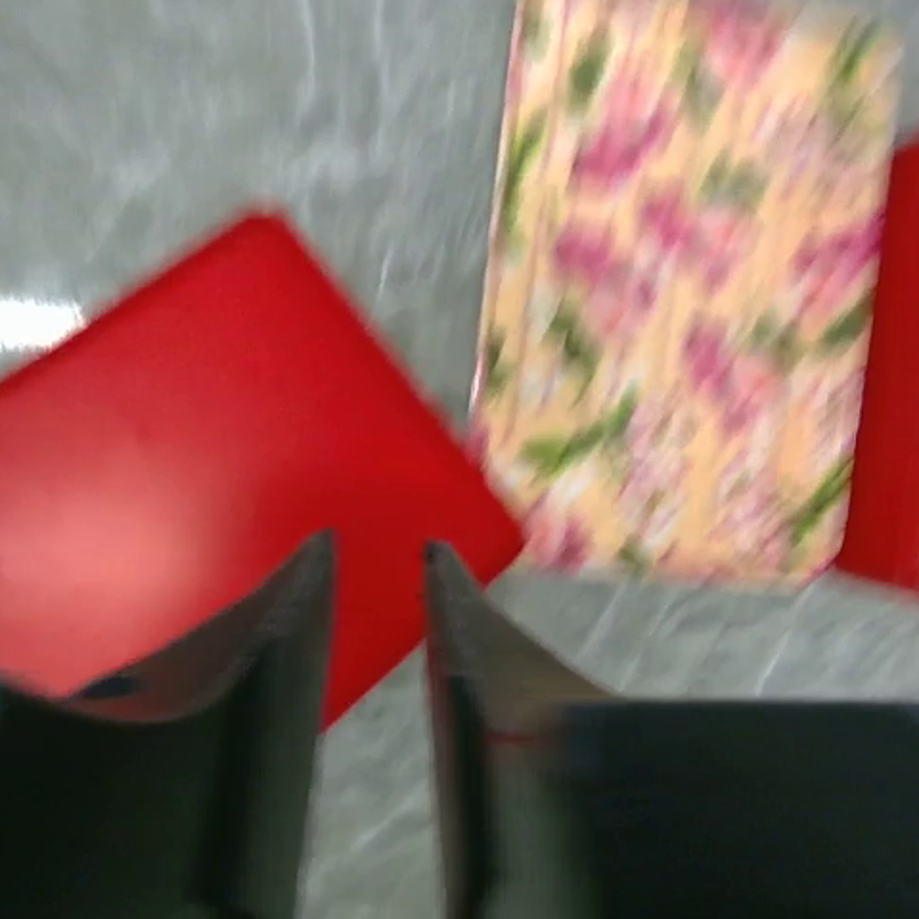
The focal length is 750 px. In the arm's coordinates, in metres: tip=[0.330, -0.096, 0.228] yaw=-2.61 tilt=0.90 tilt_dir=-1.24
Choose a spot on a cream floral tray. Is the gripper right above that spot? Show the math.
Cream floral tray: pixel (699, 148)
Spot straight below the gripper: (292, 500)
Error right in the image ~ 0.206 m
Error up in the image ~ 0.183 m
Image right, in the arm's axes = (cos(yaw), sin(yaw)) = (cos(-2.61), sin(-2.61)) = (-0.862, -0.507)
Image up, in the arm's axes = (-sin(yaw), cos(yaw)) = (0.507, -0.862)
Move = error right * image right + error up * image up = 0.206 * (-0.862, -0.507) + 0.183 * (0.507, -0.862) = (-0.085, -0.262) m
Target = tip + move = (0.330, -0.096) + (-0.085, -0.262) = (0.245, -0.358) m
Length of the move = sqrt((-0.085)**2 + (-0.262)**2) = 0.275 m
Lined up (within 0.02 m)? 0.275 >= 0.02, so no
